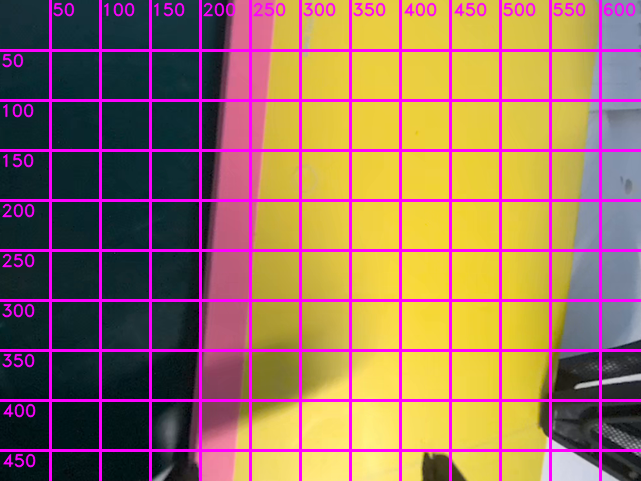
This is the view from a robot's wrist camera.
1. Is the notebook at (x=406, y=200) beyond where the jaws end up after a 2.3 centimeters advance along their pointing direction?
yes
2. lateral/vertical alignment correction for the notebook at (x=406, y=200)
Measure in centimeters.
2.7 centimeters to the right / 3.0 centimeters up
